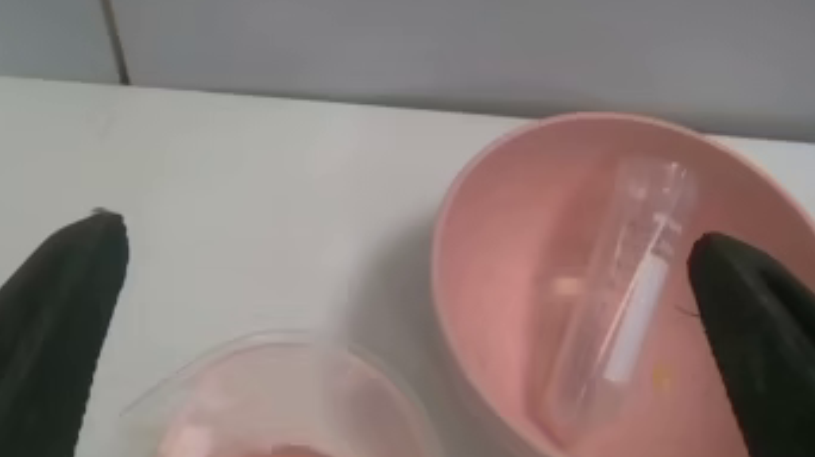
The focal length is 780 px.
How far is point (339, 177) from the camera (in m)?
0.37
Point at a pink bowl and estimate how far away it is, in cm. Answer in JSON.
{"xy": [520, 217], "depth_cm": 32.0}
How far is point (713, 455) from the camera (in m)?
0.29
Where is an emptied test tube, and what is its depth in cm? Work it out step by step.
Position in the image: (637, 248)
Endpoints: (573, 444), (664, 161)
Size in pixels = √((664 − 573)² + (444 − 161)²) = 297 px
True size ≈ 12.0 cm
Depth = focal length × true size / size in pixels = 780 × 12.0 / 297 = 31.5 cm
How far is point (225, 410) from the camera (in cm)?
30.8
